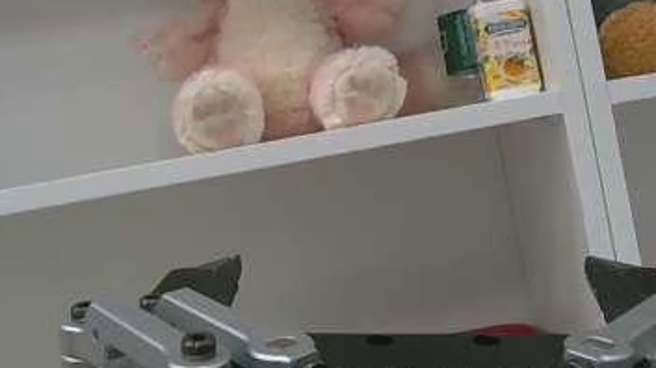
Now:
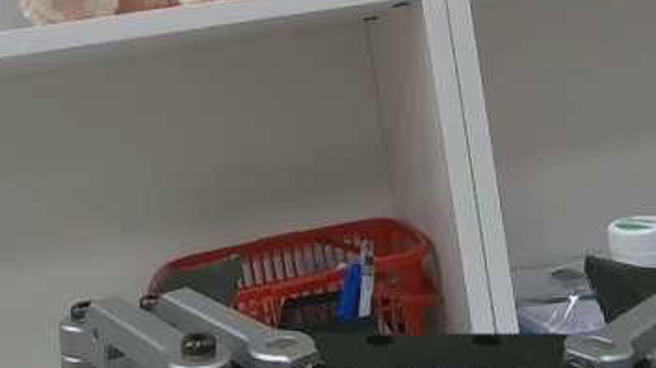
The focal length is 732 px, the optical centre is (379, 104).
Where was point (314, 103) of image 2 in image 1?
[446, 205]
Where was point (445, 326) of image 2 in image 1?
out of view
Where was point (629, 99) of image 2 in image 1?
out of view
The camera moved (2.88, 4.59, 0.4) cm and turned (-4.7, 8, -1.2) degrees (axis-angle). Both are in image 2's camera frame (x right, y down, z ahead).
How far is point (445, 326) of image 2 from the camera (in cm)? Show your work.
Match in image 1: out of view, so can't triangulate
Depth by eye ~ 66.2 cm
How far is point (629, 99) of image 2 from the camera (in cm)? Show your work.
Match in image 1: out of view, so can't triangulate
Depth by eye ~ 85.6 cm
